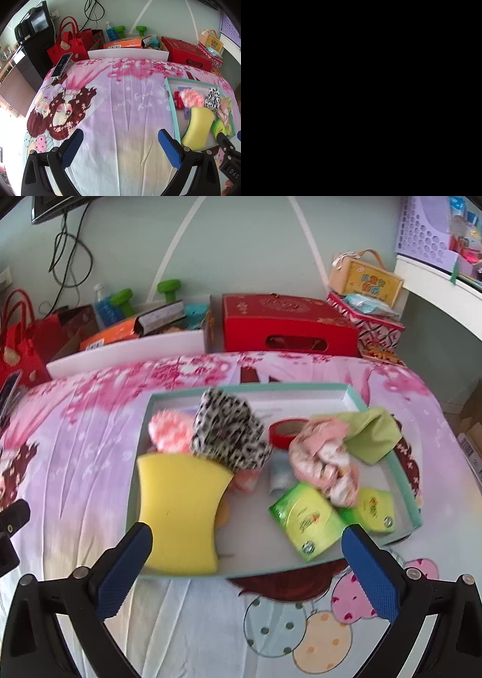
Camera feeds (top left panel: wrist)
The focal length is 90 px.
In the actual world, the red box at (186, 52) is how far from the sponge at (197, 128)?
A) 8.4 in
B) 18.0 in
B

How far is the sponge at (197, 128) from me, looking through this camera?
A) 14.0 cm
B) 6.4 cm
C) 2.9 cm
A

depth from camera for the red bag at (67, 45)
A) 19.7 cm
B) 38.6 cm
B

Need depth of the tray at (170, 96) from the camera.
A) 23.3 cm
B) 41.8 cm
A

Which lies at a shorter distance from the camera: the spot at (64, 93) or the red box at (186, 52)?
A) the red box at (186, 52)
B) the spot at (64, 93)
B

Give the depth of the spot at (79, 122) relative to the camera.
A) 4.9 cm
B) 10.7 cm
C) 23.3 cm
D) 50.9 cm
C

